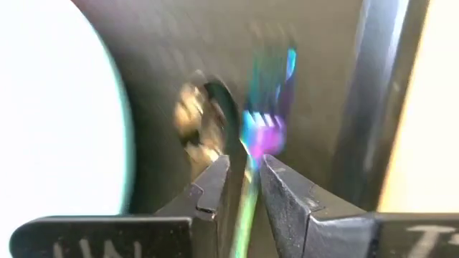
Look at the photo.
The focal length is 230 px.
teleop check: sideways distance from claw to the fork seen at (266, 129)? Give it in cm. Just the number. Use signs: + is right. 1.2
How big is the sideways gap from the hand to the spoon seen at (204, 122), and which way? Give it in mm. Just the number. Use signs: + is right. -25
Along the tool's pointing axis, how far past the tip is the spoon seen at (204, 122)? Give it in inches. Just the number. 1.6
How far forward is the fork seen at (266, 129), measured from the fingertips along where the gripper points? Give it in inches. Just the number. 1.3
